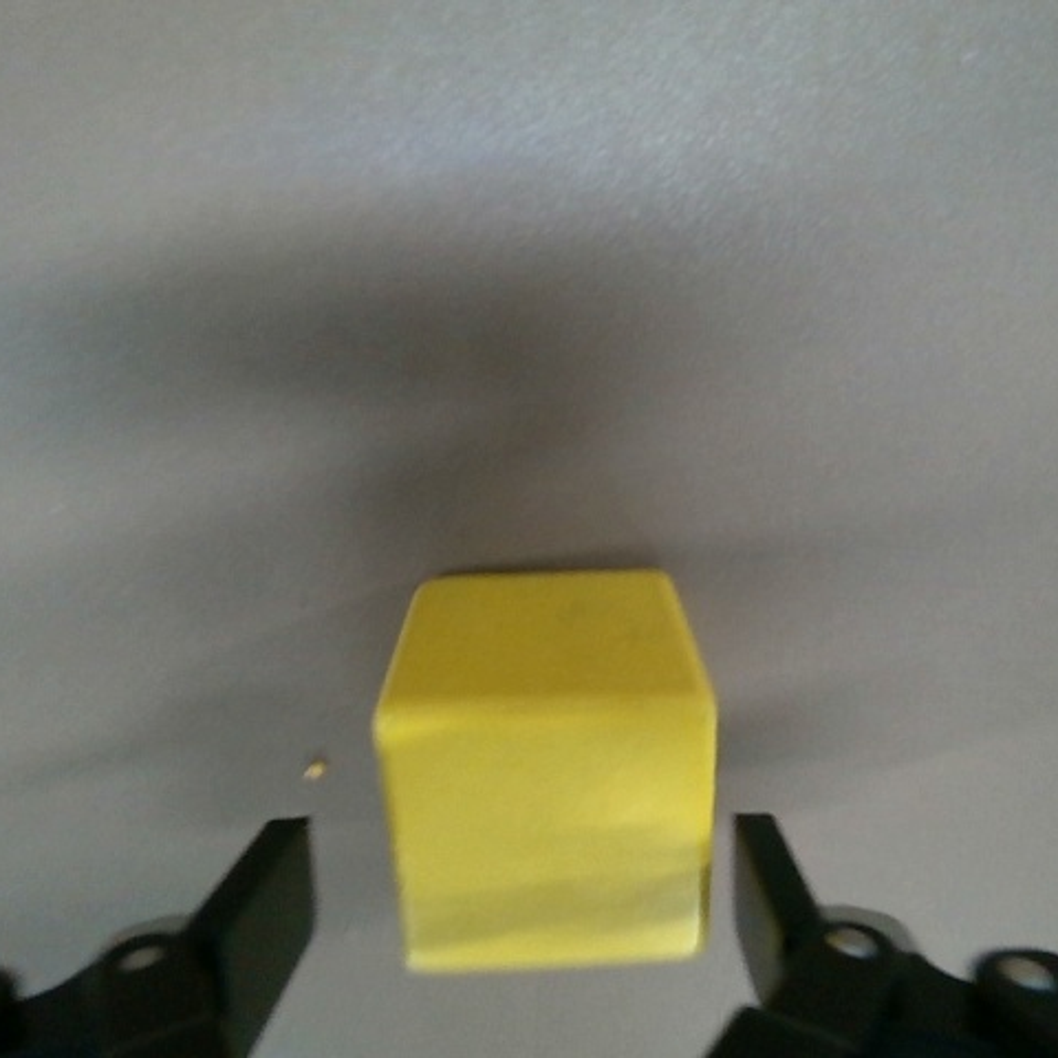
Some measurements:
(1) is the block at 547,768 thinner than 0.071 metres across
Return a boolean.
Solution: True
